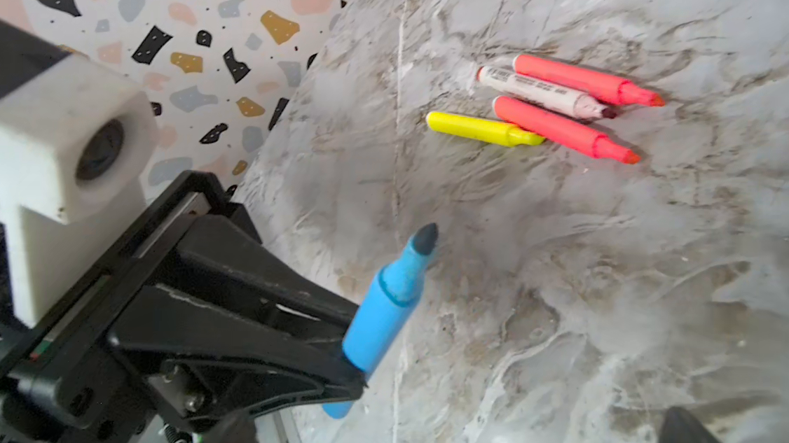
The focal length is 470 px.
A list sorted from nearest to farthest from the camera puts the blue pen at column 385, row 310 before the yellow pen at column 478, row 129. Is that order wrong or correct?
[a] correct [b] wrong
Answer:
a
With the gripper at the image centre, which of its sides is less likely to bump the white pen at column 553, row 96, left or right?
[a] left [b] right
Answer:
a
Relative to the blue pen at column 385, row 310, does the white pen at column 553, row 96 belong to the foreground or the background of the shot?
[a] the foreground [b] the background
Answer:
b
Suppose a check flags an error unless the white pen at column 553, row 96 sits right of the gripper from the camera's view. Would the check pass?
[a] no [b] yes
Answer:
b
